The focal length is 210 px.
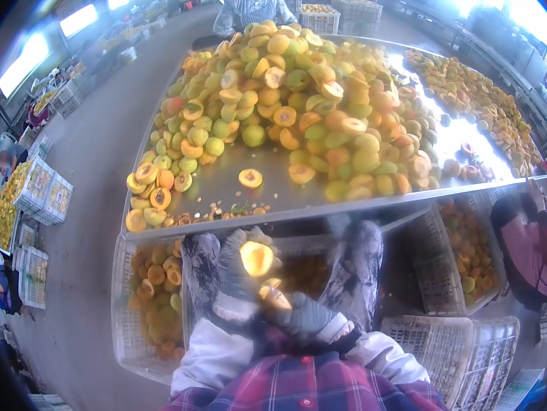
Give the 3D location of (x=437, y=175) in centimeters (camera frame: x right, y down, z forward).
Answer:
(49.5, -9.7, 49.3)

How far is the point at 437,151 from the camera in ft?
1.78

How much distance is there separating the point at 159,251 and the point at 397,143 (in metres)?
0.85

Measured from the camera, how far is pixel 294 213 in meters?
0.45

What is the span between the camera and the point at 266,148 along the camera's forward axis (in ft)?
2.01

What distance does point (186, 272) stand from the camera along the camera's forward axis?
488 millimetres

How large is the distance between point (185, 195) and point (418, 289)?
39.68 inches

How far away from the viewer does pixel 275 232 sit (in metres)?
0.90

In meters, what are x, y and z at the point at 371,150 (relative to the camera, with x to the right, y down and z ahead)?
(0.229, -0.133, 0.448)

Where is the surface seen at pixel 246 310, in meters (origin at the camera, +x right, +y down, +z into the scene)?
(-0.046, 0.166, 0.303)

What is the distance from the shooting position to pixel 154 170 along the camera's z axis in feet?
1.68

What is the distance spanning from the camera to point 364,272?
39.8 cm

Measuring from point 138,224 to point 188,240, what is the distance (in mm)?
157

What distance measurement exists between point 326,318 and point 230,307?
6.22 inches

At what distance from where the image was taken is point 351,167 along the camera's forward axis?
18.79 inches

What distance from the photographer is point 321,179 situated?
0.56 metres
